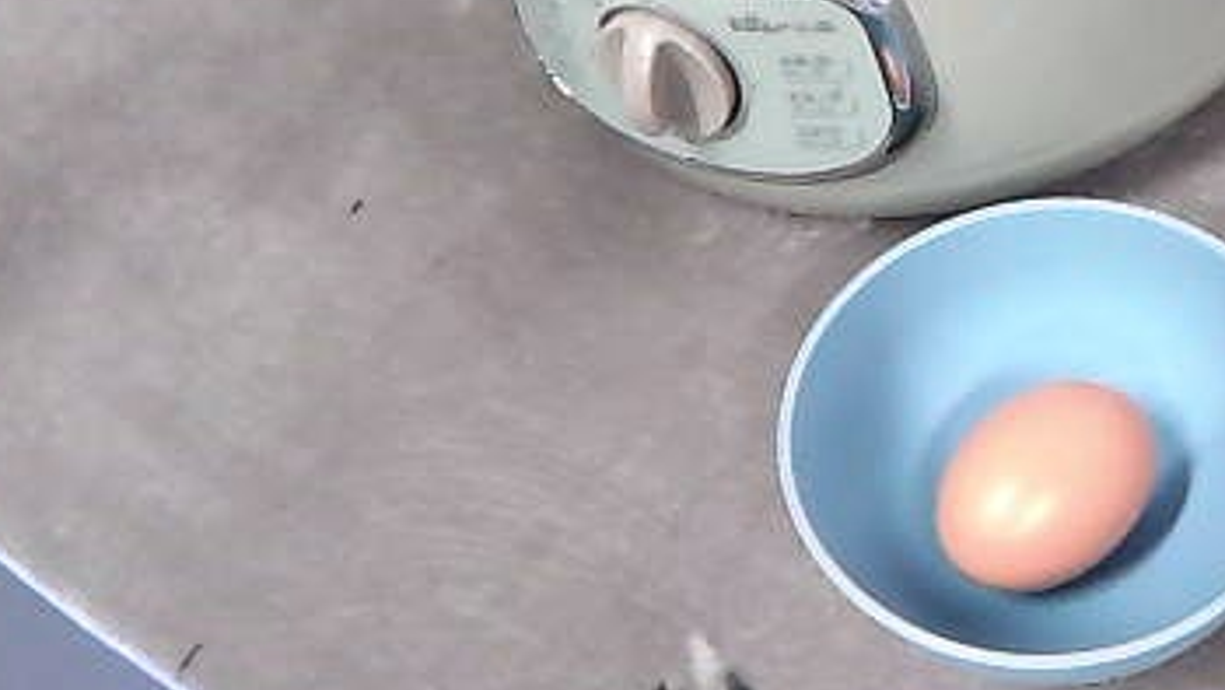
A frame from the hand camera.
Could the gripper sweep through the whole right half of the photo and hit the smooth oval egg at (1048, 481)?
yes

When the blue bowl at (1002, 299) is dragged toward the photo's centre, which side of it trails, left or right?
right

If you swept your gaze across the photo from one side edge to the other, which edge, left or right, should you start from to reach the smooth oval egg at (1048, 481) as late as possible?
left

